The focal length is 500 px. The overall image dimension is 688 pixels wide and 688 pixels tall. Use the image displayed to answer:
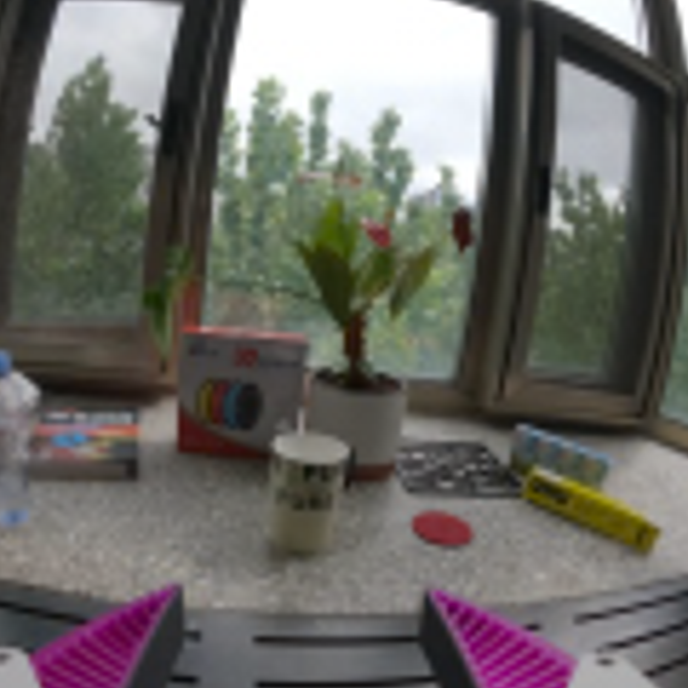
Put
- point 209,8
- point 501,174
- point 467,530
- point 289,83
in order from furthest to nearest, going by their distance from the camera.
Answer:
point 501,174, point 289,83, point 209,8, point 467,530

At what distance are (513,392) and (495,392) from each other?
0.046 metres

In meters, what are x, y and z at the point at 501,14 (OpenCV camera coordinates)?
(0.433, -0.892, 1.065)

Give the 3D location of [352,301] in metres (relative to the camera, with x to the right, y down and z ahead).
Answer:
(0.014, -0.067, 0.777)

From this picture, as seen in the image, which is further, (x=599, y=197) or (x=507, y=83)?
(x=599, y=197)

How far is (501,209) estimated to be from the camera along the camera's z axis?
1166 mm

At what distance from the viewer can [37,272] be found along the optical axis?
101.3 centimetres

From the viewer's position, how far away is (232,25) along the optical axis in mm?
982

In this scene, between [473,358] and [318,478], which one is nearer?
[318,478]

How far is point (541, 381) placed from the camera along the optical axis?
123.9 centimetres

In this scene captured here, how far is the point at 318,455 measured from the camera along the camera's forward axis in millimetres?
564

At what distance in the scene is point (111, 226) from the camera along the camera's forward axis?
102.9 centimetres

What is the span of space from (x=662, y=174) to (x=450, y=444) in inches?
40.43

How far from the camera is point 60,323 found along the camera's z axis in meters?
1.048

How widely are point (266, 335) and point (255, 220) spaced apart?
41.0 cm

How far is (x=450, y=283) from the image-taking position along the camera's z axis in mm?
1217

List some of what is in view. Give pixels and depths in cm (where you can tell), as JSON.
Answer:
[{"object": "upright water bottle", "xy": [2, 432]}, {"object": "cup", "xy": [306, 490], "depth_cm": 54.8}, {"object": "tabletop", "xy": [237, 541], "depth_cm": 57.8}]

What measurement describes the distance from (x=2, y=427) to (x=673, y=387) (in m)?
1.669
